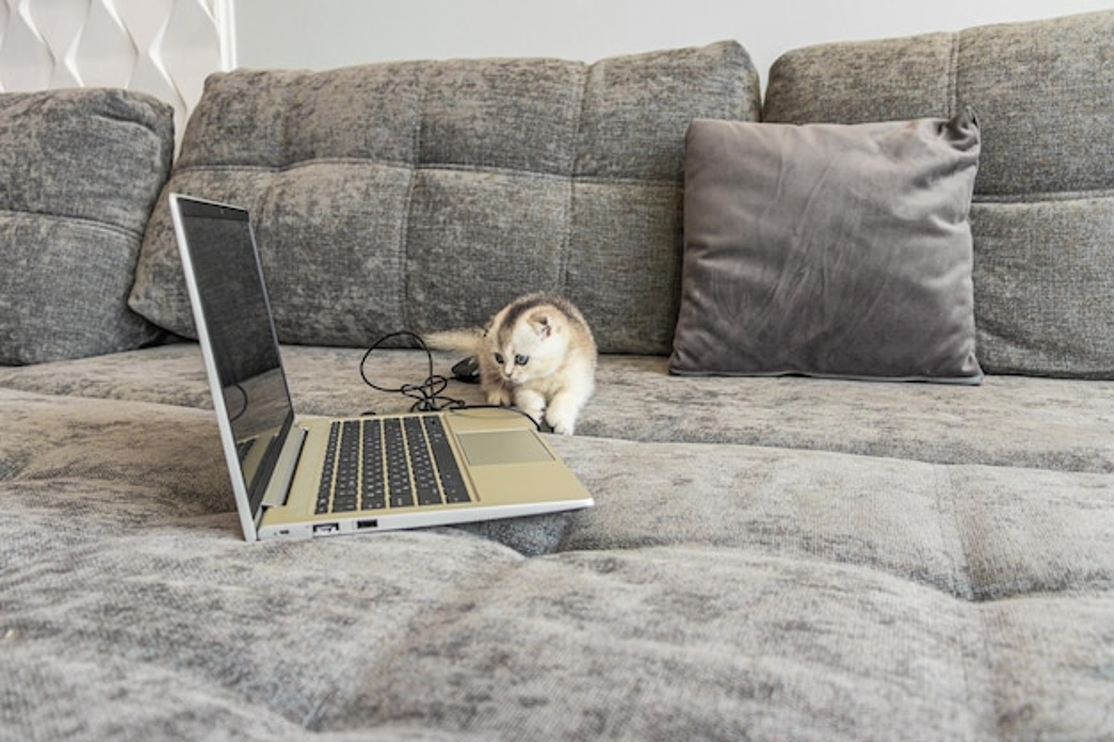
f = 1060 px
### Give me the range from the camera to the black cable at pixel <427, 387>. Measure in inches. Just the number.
40.2

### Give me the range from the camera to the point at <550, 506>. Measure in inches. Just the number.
26.7

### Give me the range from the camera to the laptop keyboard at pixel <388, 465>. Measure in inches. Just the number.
29.3

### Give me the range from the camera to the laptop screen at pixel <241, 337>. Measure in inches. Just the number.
28.5

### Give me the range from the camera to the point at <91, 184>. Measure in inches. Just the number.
49.2

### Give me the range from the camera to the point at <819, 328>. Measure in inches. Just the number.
40.0

